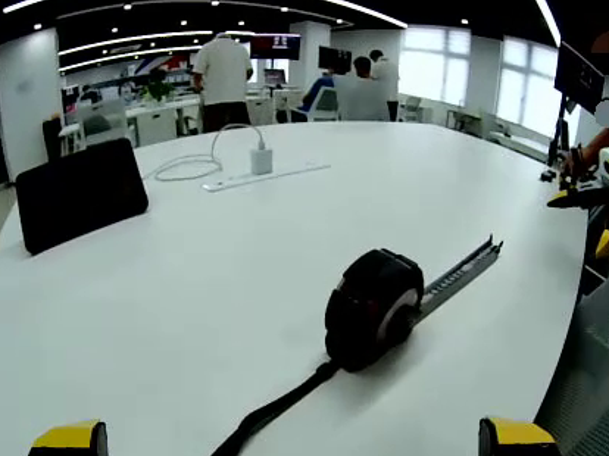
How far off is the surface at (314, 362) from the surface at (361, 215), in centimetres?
29.7

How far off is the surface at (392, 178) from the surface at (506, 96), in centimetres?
514.2

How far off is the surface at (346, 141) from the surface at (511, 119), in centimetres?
479.8

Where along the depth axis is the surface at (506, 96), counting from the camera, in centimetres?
411.6

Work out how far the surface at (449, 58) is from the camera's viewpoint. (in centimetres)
476.0

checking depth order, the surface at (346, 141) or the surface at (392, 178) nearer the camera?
surface at (392, 178)

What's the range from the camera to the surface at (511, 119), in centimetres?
416.0

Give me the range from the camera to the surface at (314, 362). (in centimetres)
23.7

